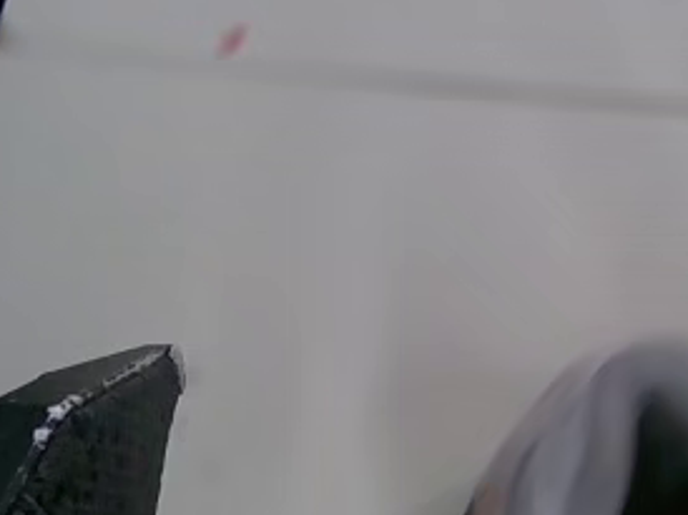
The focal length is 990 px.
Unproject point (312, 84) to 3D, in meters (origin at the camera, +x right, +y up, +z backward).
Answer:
(-0.008, 0.050, -0.291)

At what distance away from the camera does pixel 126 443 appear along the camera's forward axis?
8.7 centimetres

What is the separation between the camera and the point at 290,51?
0.979 feet

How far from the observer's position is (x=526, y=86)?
0.948ft

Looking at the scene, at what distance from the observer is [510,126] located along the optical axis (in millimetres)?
281

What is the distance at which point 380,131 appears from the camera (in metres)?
0.28

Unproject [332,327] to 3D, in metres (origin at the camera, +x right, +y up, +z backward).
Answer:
(-0.002, -0.018, -0.248)

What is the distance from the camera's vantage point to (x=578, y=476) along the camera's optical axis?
0.17 metres

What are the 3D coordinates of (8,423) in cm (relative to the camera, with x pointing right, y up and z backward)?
(-2.5, -1.2, -7.6)

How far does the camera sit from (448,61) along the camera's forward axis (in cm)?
29.5

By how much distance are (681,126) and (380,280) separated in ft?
0.33

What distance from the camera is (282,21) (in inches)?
12.02

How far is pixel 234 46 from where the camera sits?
30.0 cm
